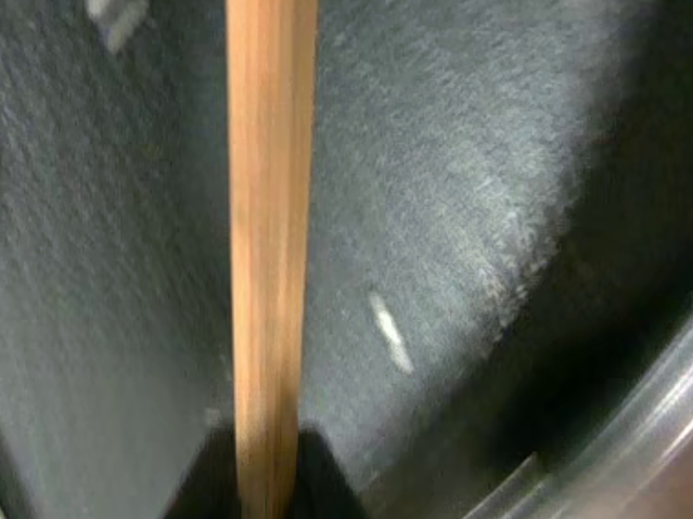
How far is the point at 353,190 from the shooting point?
80mm

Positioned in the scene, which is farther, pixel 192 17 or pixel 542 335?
pixel 542 335

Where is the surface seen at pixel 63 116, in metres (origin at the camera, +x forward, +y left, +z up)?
(0.069, 0.035, 0.018)

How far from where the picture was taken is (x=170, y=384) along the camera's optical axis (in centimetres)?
9.8

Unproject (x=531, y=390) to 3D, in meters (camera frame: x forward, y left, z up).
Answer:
(0.109, -0.032, -0.023)

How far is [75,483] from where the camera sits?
0.369ft

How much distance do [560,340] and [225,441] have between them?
0.185 feet

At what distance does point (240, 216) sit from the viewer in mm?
70

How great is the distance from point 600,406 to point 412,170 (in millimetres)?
64

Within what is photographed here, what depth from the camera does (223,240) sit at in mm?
82

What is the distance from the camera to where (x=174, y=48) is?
0.066 meters

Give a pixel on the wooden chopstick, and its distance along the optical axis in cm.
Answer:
(273, 185), 6.9 cm

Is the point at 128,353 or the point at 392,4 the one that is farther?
the point at 128,353

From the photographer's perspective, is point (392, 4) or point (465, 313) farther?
point (465, 313)

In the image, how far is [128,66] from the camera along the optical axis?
0.066 meters

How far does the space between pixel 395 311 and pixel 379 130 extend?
0.102 ft

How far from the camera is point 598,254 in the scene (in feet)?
0.302

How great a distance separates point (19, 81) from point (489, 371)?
3.32 inches
